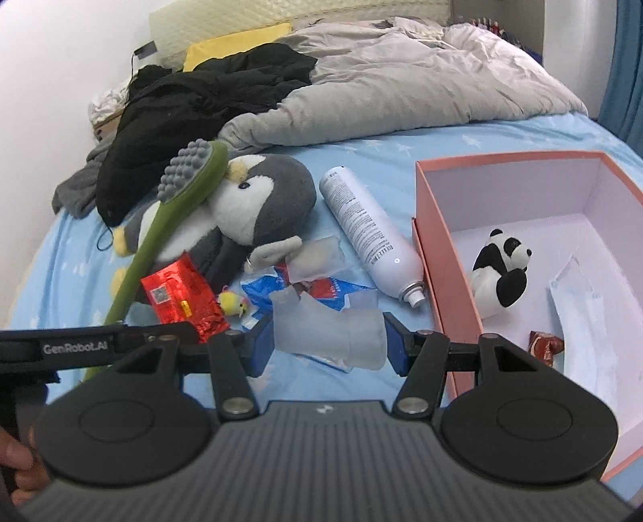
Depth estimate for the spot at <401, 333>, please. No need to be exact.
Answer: about 11 centimetres
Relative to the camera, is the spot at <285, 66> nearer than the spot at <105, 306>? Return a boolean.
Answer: false
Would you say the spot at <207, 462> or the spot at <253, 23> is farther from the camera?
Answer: the spot at <253, 23>
